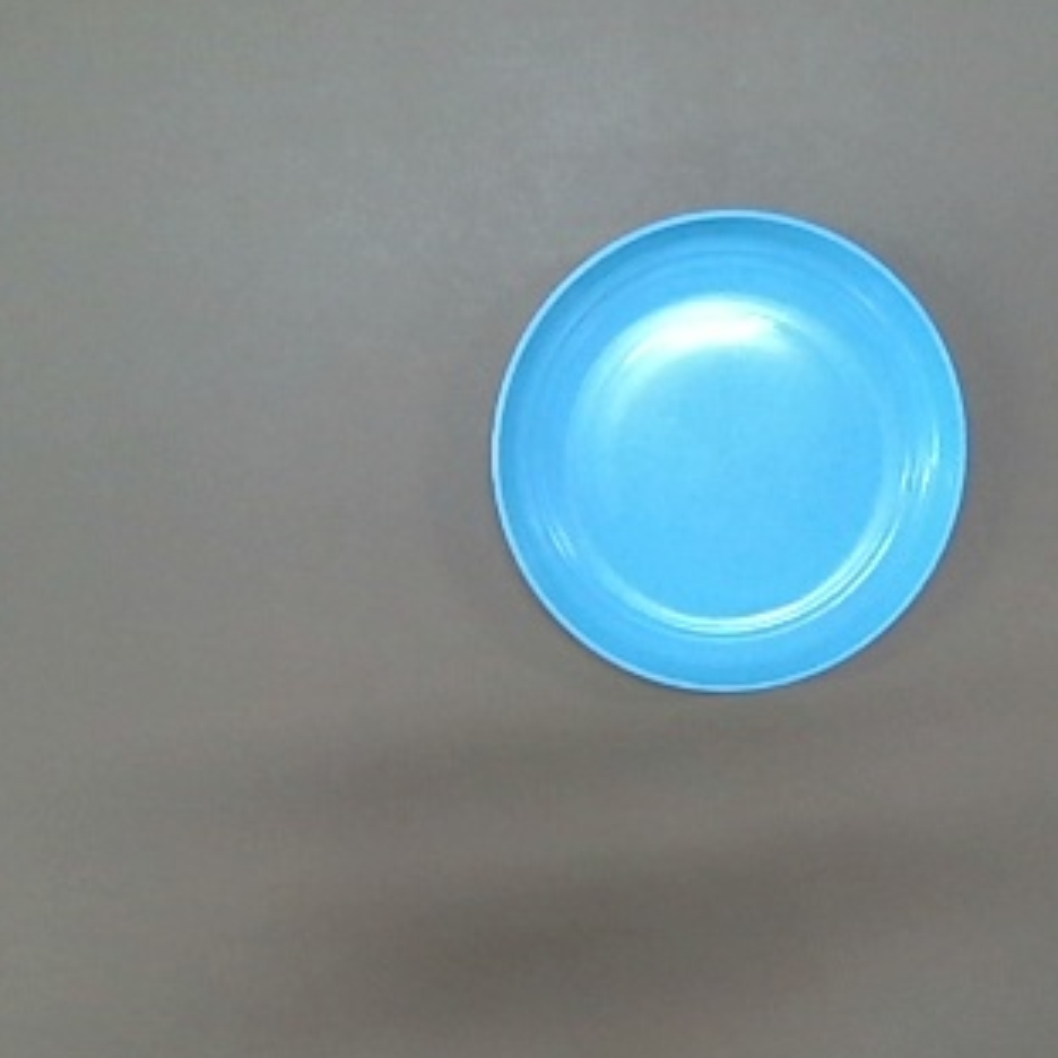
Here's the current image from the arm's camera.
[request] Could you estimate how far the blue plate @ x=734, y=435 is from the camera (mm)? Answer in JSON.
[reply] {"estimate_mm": 561}
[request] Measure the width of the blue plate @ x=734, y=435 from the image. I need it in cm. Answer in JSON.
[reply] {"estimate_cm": 19.6}
